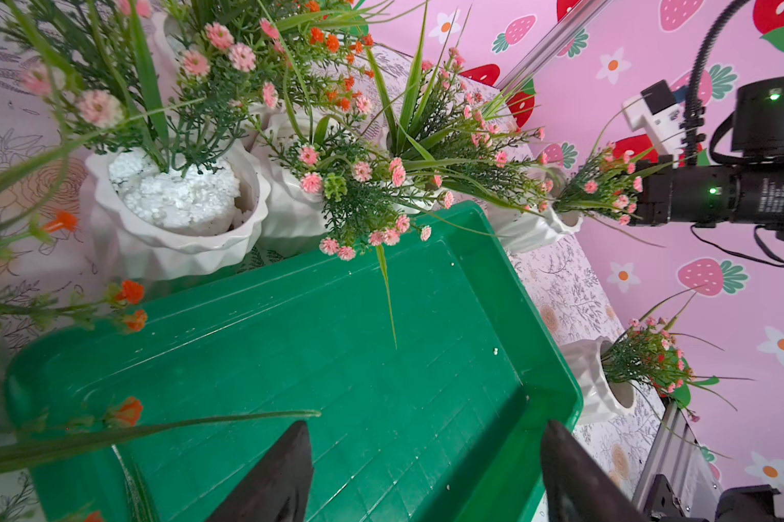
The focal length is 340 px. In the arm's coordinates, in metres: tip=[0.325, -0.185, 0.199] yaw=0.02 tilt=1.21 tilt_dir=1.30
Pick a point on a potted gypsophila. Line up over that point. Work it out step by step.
Potted gypsophila: pixel (632, 363)
Spot straight below the gripper: (255, 475)
Offset right in the image ≈ 0.362 m
Offset up in the image ≈ 0.108 m
Image right, in the arm's axes = (cos(yaw), sin(yaw)) = (cos(0.02), sin(0.02)) = (1.000, 0.020)
Image up, in the arm's axes = (-sin(yaw), cos(yaw)) = (-0.020, 1.000)
Move = offset right × image right + offset up × image up = 0.362 × (1.000, 0.020) + 0.108 × (-0.020, 1.000) = (0.360, 0.115) m
New position = tip + move = (0.325, -0.185) + (0.360, 0.115) = (0.685, -0.070) m
Length of the move = √(0.360² + 0.115²) = 0.378 m
Lined up already (within 0.02 m)? 0.378 ≥ 0.02, so no
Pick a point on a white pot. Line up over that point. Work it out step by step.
White pot: pixel (608, 399)
Spot straight below the gripper: (255, 475)
Offset right in the image ≈ 0.334 m
Offset up in the image ≈ 0.072 m
Image right, in the arm's axes = (cos(yaw), sin(yaw)) = (cos(0.02), sin(0.02)) = (1.000, 0.020)
Image up, in the arm's axes = (-sin(yaw), cos(yaw)) = (-0.020, 1.000)
Move = offset right × image right + offset up × image up = 0.334 × (1.000, 0.020) + 0.072 × (-0.020, 1.000) = (0.333, 0.079) m
New position = tip + move = (0.325, -0.185) + (0.333, 0.079) = (0.658, -0.106) m
Length of the move = √(0.333² + 0.079²) = 0.342 m
Lined up already (within 0.02 m)? 0.342 ≥ 0.02, so no
